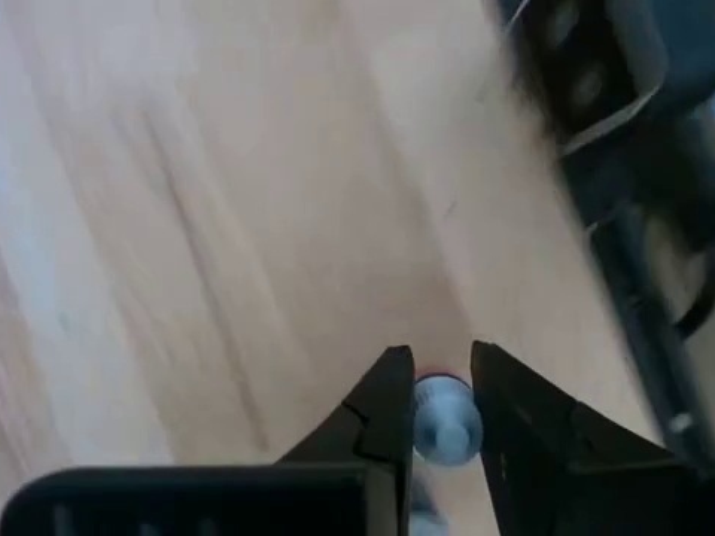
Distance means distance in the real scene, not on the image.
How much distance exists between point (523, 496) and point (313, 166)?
0.104 m

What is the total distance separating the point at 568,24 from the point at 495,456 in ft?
0.331

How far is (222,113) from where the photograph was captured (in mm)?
142

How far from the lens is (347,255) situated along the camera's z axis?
0.141 meters

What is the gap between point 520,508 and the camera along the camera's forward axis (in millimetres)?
70

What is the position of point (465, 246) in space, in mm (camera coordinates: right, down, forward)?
(32, -6, 142)

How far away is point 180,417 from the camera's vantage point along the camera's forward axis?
13.6 centimetres

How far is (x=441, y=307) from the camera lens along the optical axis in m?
0.141

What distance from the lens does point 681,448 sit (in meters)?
0.142

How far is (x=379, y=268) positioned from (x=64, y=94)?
0.330ft

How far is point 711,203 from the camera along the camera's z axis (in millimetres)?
110

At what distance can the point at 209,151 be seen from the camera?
0.141 metres

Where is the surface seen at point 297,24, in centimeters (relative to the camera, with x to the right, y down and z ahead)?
(-1.8, -7.2, 14.4)

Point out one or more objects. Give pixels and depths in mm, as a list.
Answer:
- small red-labelled bottle [443,417]: 85 mm

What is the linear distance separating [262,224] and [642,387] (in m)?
0.126
